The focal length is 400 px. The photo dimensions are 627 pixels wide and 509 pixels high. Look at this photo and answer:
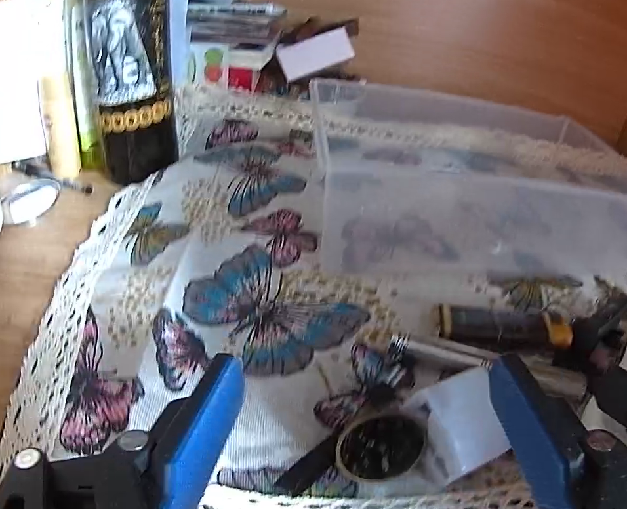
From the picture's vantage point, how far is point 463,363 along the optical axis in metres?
0.175

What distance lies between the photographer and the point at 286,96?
1.193ft

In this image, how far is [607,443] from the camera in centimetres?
5.9

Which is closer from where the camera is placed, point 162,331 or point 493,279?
point 162,331

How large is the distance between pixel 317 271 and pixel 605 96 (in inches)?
20.00

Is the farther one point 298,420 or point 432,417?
point 298,420

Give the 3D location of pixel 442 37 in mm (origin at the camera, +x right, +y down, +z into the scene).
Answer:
(144, -257, 408)

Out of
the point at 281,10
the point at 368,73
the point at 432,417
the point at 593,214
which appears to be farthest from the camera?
the point at 368,73

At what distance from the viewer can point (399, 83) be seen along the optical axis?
44.6cm

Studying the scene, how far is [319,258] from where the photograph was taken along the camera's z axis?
24.2 cm

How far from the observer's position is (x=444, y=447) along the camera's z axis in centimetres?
12.4

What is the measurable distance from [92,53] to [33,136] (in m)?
0.124

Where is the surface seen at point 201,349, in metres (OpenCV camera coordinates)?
(-0.054, 0.045, 0.183)

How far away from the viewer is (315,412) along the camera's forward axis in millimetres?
161

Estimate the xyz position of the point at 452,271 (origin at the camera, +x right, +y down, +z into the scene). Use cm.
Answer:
(8.5, 1.0, 23.5)

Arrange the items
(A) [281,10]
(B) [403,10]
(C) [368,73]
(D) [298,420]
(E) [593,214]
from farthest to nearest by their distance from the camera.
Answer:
(C) [368,73], (B) [403,10], (A) [281,10], (E) [593,214], (D) [298,420]

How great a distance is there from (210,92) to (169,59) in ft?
0.191

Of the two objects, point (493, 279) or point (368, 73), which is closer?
point (493, 279)

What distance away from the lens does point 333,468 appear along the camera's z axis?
0.459 ft

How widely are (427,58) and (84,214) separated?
1.311 ft

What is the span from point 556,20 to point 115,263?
21.13 inches

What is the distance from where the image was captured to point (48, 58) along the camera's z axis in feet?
0.878

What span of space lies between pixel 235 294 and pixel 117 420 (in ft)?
0.304
